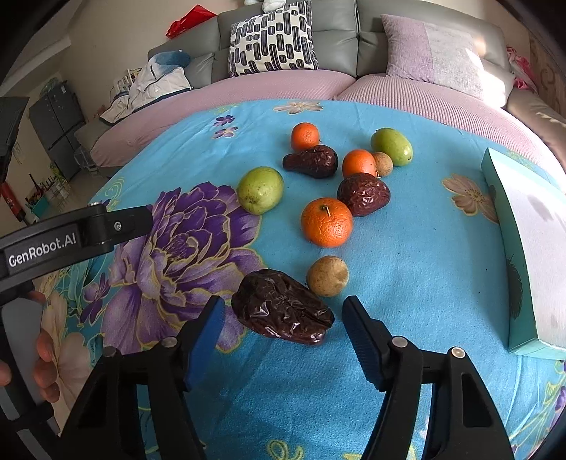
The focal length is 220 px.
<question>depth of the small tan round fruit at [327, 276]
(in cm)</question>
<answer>11.8</answer>
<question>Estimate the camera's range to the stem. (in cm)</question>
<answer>13.8</answer>
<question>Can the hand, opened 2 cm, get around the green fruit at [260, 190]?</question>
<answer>No.</answer>
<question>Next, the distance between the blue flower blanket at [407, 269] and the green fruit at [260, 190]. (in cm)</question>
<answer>12.3</answer>
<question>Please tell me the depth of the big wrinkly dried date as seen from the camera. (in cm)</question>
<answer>10.5</answer>
